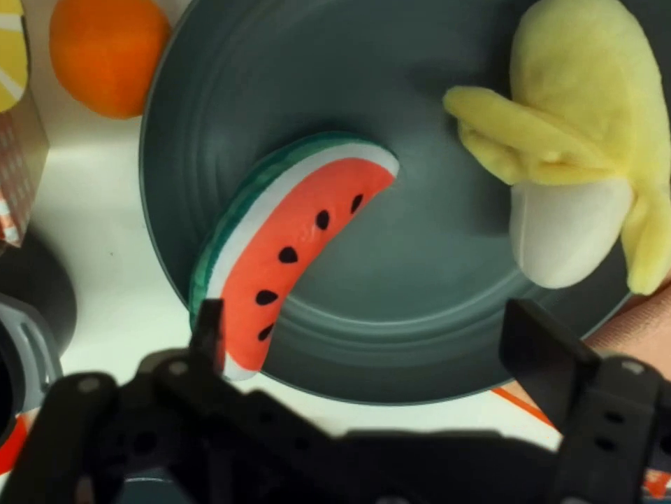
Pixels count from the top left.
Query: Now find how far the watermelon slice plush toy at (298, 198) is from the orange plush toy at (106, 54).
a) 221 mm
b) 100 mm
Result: b) 100 mm
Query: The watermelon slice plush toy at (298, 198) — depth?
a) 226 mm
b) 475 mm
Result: a) 226 mm
